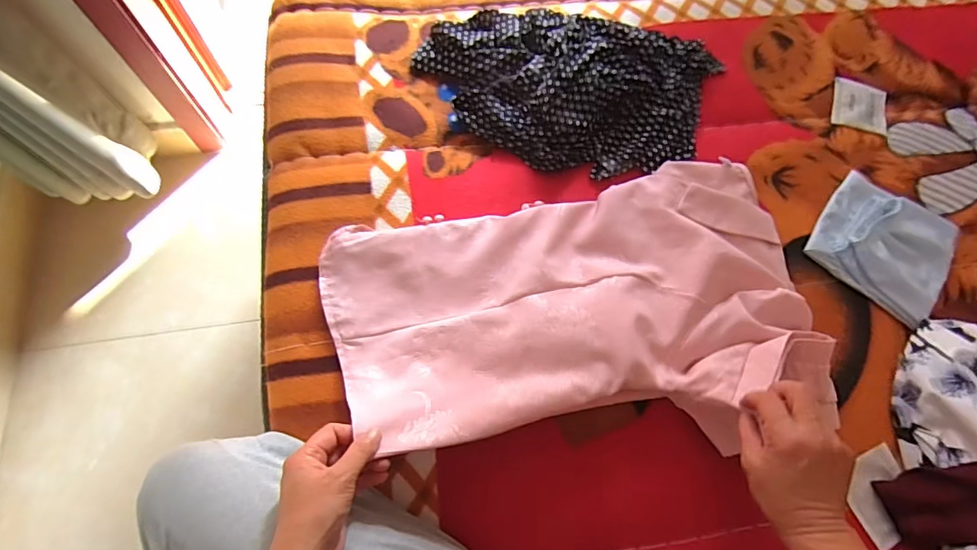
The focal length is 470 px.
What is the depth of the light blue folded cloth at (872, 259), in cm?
56.9
